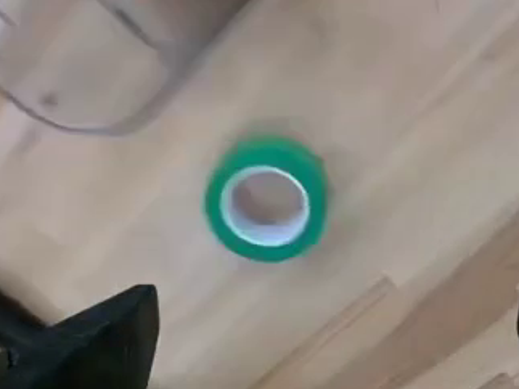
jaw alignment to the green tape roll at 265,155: left by 2 cm, then up by 0 cm
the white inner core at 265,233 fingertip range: 15 cm
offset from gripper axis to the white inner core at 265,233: left by 2 cm, then down by 4 cm
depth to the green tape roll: 25 cm
